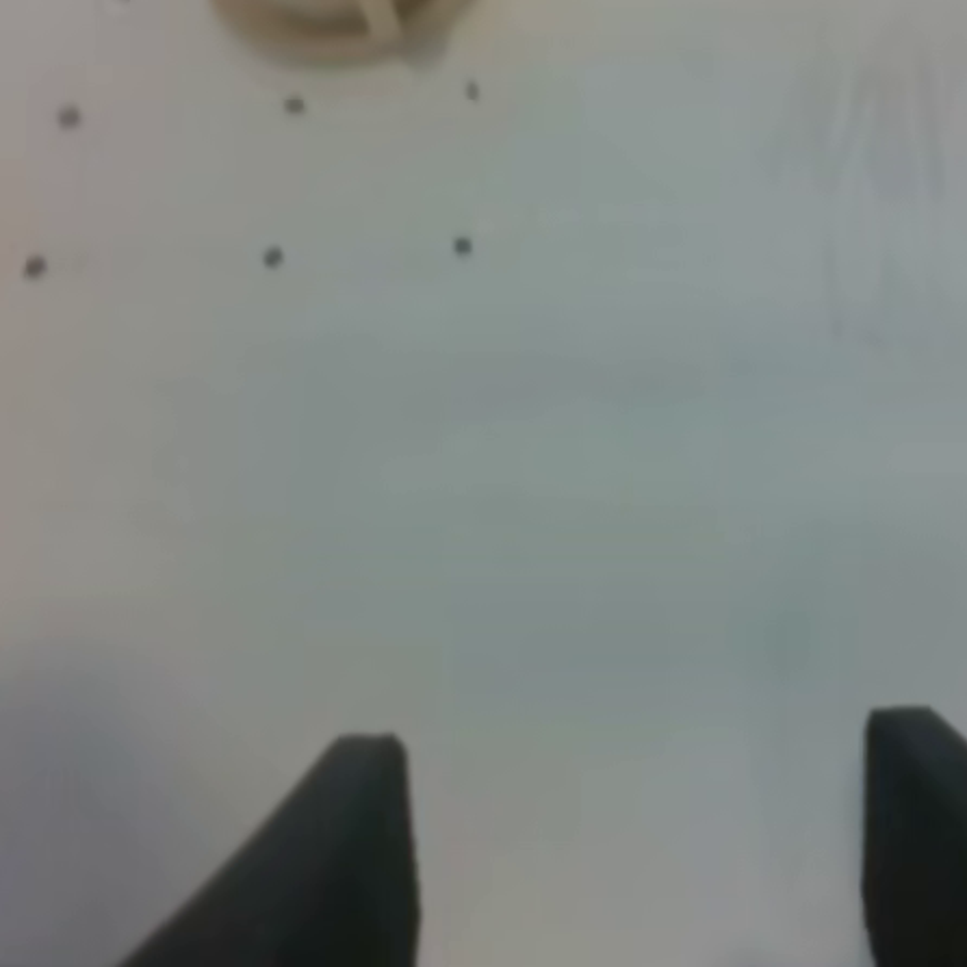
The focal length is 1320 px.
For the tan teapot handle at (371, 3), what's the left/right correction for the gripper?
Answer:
left: 7 centimetres
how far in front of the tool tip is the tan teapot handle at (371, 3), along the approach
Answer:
43 centimetres
